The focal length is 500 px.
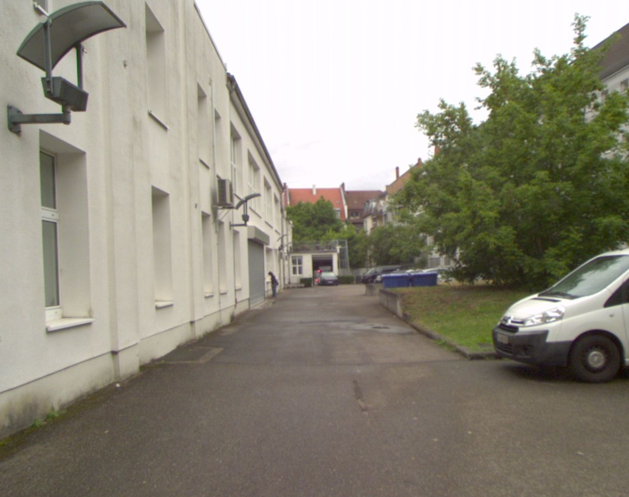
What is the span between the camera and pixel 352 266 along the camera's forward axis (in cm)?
6894

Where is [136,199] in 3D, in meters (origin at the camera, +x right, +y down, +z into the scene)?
(-3.08, -0.84, 8.82)

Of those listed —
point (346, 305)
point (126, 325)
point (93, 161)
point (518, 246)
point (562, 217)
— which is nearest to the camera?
point (93, 161)

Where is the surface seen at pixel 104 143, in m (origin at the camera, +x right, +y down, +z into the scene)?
(-3.04, -1.51, 7.45)

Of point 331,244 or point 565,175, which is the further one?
point 331,244

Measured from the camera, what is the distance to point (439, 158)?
17329mm

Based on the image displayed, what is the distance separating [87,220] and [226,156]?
10.8 m

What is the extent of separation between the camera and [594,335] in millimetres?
6346

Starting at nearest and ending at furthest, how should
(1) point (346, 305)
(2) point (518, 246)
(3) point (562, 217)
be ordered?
(3) point (562, 217) → (2) point (518, 246) → (1) point (346, 305)

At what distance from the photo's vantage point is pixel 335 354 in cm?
1028

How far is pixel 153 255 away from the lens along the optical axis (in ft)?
34.6

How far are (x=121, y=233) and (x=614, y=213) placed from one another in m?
12.8

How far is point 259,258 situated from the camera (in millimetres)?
26511

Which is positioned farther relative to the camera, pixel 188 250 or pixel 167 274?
pixel 188 250

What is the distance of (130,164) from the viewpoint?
8.46 meters

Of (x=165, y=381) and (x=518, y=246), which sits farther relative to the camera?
(x=518, y=246)

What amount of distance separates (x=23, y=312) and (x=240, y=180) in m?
16.8

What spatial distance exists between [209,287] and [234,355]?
4233mm

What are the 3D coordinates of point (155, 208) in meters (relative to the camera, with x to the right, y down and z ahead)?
(-3.30, -0.82, 10.60)

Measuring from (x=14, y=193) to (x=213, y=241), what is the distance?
30.9 ft

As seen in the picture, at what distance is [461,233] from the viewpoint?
56.0 feet

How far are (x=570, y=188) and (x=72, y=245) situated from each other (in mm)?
12820

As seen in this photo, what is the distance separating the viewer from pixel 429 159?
18.8m
